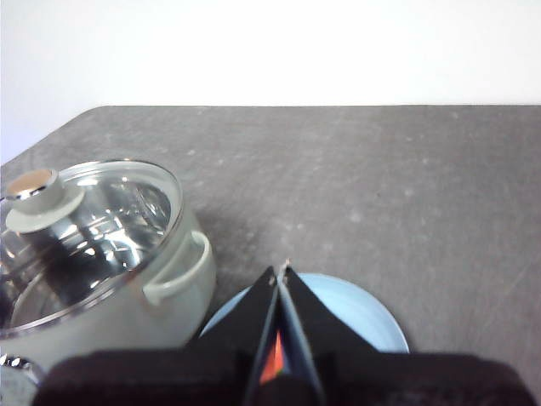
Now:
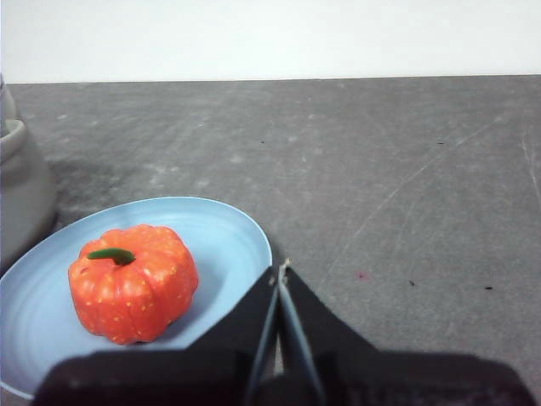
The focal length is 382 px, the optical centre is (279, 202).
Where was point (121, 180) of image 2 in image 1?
[255, 236]
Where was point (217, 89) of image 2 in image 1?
[325, 119]
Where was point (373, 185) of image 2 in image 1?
[498, 263]
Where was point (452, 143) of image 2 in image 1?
out of view
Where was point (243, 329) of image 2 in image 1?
on the gripper
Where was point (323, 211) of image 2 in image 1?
[449, 293]
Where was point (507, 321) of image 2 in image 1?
out of view
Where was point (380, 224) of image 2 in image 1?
[509, 316]
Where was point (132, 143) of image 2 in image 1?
[257, 190]
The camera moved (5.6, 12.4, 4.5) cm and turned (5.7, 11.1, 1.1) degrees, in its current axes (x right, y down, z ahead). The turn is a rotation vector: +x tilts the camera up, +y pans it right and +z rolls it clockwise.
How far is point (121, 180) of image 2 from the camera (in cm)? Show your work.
Same point in image 1: (255, 236)
Lens distortion: small
With the camera's turn undone = (255, 236) rotated by (-5.7, -11.1, -1.1) degrees = (179, 278)
Parallax in y = 278 - 180 = 98 px
Pixels from centre = 278 - 202 = 76 px
Depth = (focal length × move down - pixels from centre × move ahead) / parallax = (382 × 12.4 - 76 × 4.5) / 98 = (4736.8 - 342) / 98 = 4394.8 / 98 = 44.8 cm
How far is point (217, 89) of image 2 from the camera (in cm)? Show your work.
Same point in image 1: (325, 119)
Lens distortion: small
With the camera's turn undone = (325, 119) rotated by (-5.7, -11.1, -1.1) degrees = (249, 158)
Parallax in y = 158 - 89 = 69 px
Pixels from centre = 158 - 202 = -44 px
Depth = (focal length × move down - pixels from centre × move ahead) / parallax = (382 × 12.4 - (-44) × 4.5) / 69 = (4736.8 - (-198)) / 69 = 4934.8 / 69 = 71.5 cm
